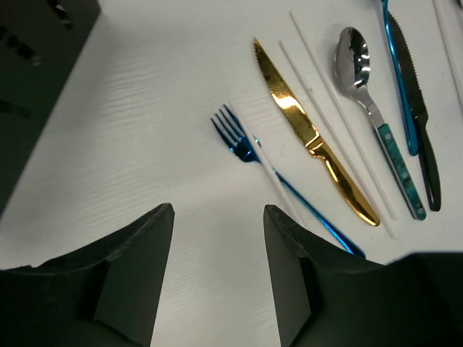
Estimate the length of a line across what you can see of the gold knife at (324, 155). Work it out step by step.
Physical span: about 19.9 cm
Edges: (256, 57), (371, 224)
Span in the image = sqrt((371 - 256)^2 + (224 - 57)^2) = 203 px
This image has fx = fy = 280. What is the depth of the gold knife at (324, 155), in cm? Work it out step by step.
Distance = focal length * physical span / span in the image = 280 * 19.9 / 203 = 27.4 cm
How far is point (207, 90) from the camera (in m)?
0.238
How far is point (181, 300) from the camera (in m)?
0.244
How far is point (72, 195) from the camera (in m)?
0.217
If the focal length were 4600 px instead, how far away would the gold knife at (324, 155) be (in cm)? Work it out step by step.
Distance = focal length * physical span / span in the image = 4600 * 19.9 / 203 = 450.9 cm
